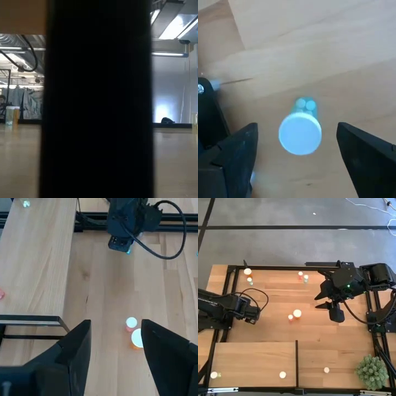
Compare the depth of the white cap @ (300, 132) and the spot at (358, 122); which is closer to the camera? The white cap @ (300, 132)
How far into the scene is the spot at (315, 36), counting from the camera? 15.3 cm
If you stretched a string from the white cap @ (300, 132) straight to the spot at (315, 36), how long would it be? 8.7 cm
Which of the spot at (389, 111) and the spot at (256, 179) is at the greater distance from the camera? The spot at (256, 179)
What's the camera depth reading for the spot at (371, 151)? 7.5 cm
